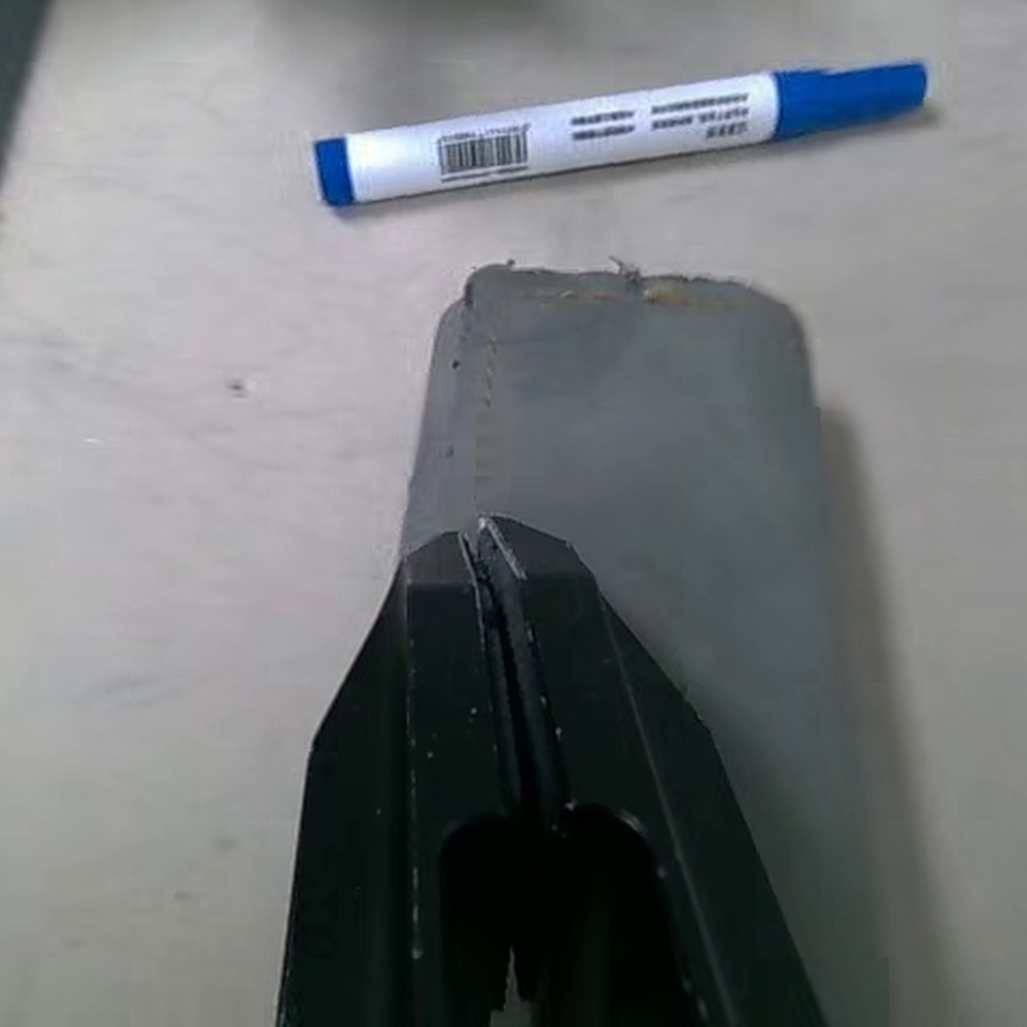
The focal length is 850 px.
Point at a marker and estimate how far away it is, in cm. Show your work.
Location: (763, 106)
Edge pixels: (320, 174), (926, 82)
Size in the image = √((926 - 320)² + (174 - 82)²) = 613 px
Real size ≈ 12.2 cm
Depth = focal length × real size / size in the image = 850 × 12.2 / 613 = 16.9 cm
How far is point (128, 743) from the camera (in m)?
0.123
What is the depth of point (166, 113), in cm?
20.2
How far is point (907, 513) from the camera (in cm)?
13.2
